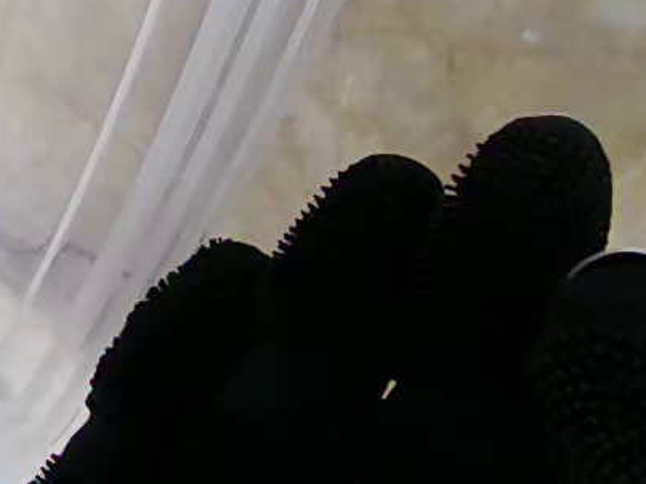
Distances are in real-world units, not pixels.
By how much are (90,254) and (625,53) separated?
12.0 centimetres

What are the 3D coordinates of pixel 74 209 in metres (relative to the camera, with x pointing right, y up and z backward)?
(-0.057, 0.008, -0.196)

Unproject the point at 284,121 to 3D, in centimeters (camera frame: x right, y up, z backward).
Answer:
(-0.8, 2.2, -16.1)

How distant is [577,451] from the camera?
9.2 cm

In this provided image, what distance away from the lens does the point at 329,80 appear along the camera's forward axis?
0.503 ft

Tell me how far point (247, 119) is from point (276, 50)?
1.5 centimetres

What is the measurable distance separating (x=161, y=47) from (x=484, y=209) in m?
0.075

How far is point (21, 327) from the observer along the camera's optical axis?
0.227 metres

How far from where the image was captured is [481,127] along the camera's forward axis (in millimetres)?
147

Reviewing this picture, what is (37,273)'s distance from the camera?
214 millimetres

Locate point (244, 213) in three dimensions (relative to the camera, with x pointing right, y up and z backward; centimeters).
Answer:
(-1.6, 0.6, -17.5)

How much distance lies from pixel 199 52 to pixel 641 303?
93 millimetres

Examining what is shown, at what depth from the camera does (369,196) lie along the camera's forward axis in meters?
0.126

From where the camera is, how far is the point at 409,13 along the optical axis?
14.2 cm

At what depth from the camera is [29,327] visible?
0.226 meters

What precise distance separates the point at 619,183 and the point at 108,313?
0.117 metres

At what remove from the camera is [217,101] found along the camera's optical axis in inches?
6.49
